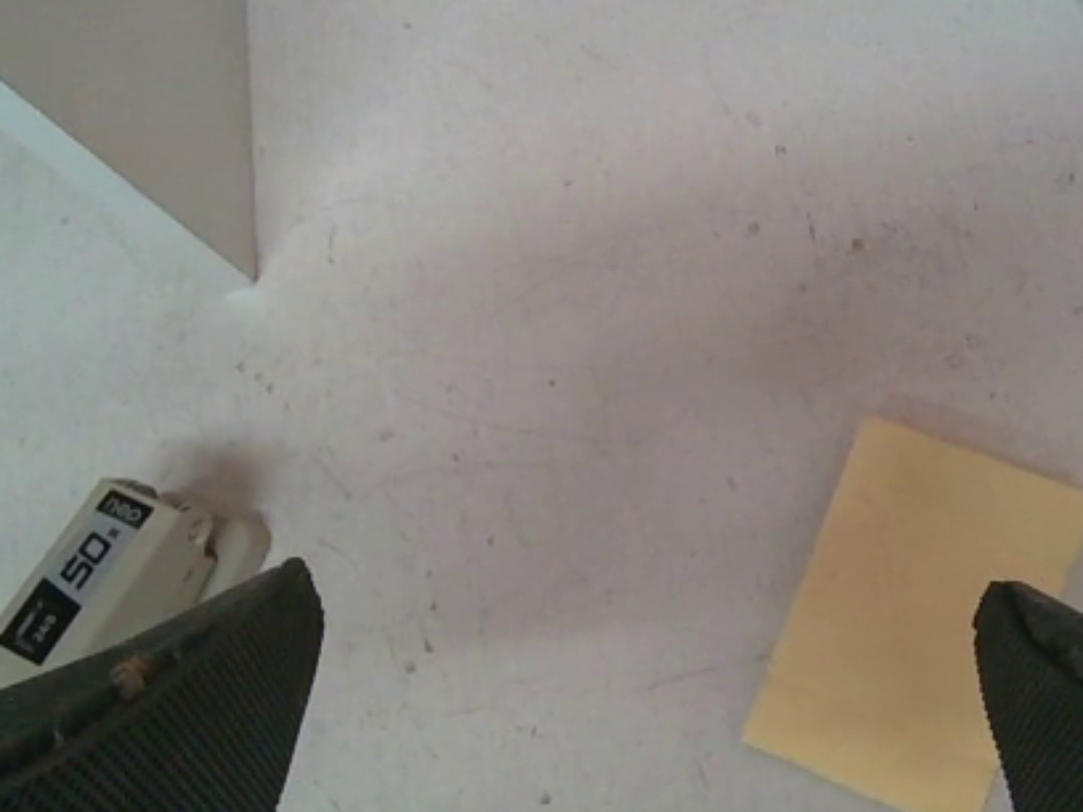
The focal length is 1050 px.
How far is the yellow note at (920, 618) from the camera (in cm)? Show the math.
Actual size ≈ 7.5 cm
Endpoints: (855, 789), (983, 455)
Size in the image = √((983 − 855)² + (789 − 455)²) = 358 px
Distance from the camera = focal length × actual size / size in the image = 1050 × 7.5 / 358 = 22.0 cm
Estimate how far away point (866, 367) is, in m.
0.244
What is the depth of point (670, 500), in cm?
24.5
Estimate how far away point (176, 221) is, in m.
0.250
